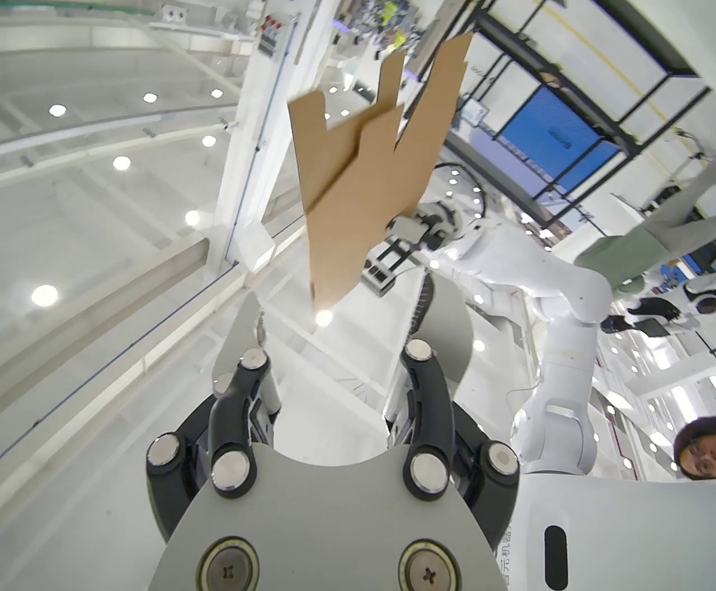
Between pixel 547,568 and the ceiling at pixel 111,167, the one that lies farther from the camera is the ceiling at pixel 111,167.
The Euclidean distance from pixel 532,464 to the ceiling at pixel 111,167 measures 509.9 centimetres.
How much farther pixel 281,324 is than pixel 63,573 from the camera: 189.0 centimetres.
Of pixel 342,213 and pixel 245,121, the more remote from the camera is pixel 245,121.
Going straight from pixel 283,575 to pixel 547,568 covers 42.5 centimetres.
